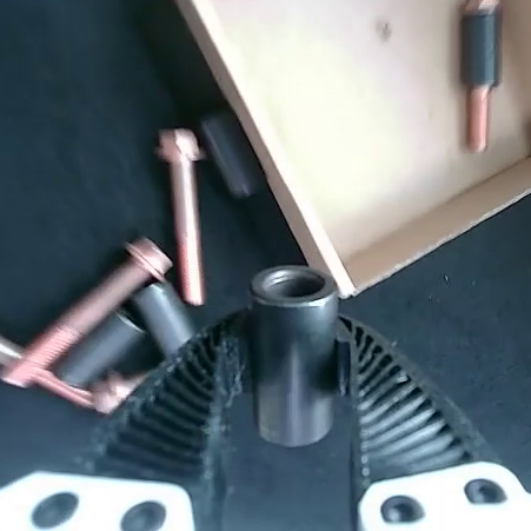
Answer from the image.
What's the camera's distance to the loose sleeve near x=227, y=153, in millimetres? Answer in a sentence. I'd say 230 millimeters.
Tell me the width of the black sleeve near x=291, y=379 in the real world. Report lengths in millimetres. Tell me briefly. Approximately 19 millimeters.
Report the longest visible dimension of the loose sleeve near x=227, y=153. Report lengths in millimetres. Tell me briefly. About 38 millimeters.
